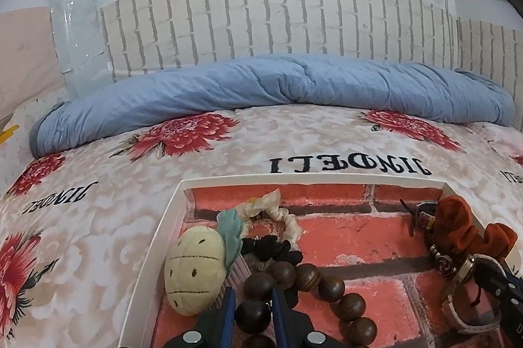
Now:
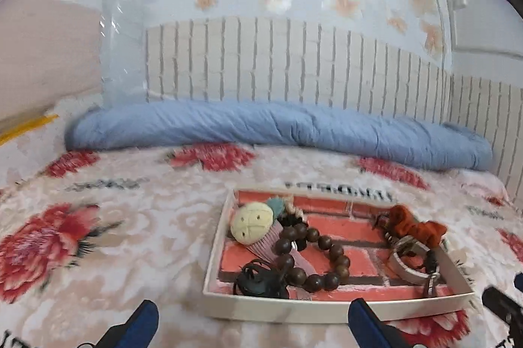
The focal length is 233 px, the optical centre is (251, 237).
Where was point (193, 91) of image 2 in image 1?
[163, 61]
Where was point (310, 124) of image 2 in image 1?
[302, 75]
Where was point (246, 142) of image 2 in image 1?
[225, 108]
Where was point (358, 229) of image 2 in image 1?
[386, 234]
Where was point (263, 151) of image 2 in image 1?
[246, 114]
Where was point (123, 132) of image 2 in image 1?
[84, 124]
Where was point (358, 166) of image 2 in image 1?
[370, 123]
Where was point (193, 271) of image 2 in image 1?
out of view
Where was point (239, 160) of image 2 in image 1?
[212, 134]
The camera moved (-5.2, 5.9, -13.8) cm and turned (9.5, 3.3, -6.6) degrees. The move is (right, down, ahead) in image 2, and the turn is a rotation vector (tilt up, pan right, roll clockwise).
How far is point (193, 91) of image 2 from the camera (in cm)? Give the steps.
Match in image 1: (163, 61)
Lens distortion: too large to triangulate
Depth ≈ 98.4 cm
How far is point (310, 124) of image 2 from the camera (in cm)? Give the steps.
Match in image 1: (302, 75)
Lens distortion: too large to triangulate
Depth ≈ 71.7 cm
